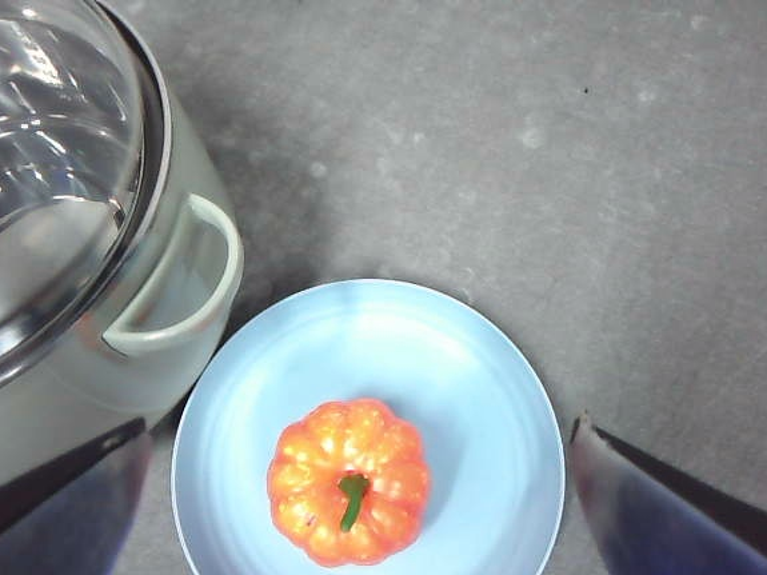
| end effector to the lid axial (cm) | 26 |
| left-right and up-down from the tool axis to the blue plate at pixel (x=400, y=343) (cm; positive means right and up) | (+2, -7) |
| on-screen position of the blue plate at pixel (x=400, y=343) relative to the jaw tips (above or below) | above |
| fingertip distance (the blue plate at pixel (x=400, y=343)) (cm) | 22 |
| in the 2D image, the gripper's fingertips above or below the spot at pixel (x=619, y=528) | above |
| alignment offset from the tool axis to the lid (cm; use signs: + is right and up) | (-19, +4) |
